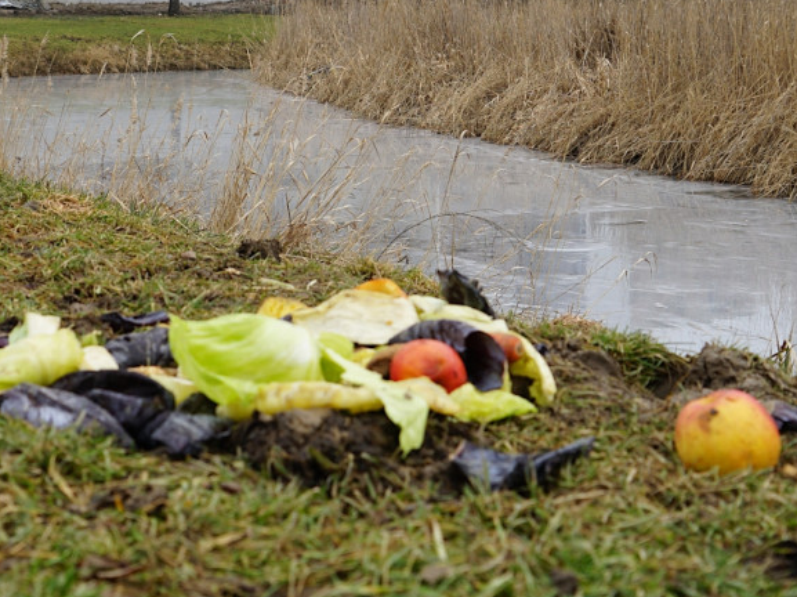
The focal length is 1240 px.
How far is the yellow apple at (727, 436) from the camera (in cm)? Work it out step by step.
Edge pixels: (674, 433), (780, 434)
Actual span ≈ 17.6 cm
Span in the image = √((780 - 674)² + (434 - 433)²) = 106 px
Distance = focal length × actual span / span in the image = 1240 × 17.6 / 106 = 205.9 cm
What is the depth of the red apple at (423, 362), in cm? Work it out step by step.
Edge pixels: (390, 360), (467, 375)
Actual span ≈ 14.2 cm
Span in the image = √((467 - 390)² + (375 - 360)²) = 78 px
Distance = focal length × actual span / span in the image = 1240 × 14.2 / 78 = 225.7 cm
